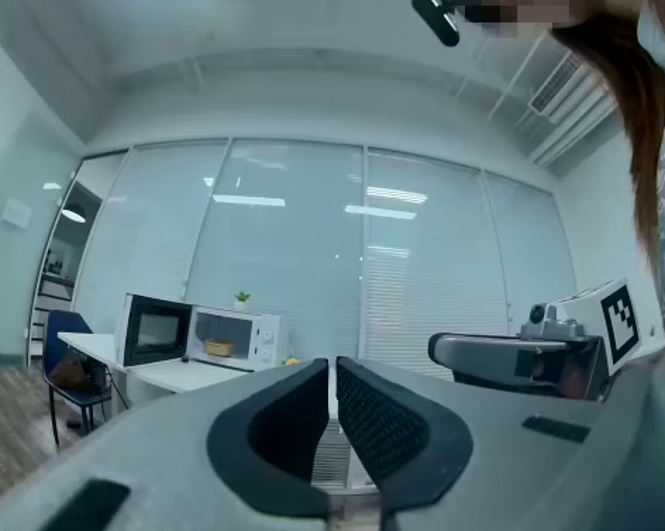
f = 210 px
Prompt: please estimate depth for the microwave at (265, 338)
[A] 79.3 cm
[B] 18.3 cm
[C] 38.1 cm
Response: [A] 79.3 cm

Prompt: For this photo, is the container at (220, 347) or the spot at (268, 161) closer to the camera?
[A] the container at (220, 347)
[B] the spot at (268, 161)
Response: [A] the container at (220, 347)

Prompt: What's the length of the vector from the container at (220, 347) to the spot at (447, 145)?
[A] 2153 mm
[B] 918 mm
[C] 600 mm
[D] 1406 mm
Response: [A] 2153 mm

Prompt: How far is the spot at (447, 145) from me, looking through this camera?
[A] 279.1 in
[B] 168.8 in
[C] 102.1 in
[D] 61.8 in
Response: [D] 61.8 in

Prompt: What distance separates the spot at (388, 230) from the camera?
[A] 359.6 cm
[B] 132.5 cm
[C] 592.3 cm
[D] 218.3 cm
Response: [B] 132.5 cm

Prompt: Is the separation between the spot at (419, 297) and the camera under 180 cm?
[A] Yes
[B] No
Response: [A] Yes

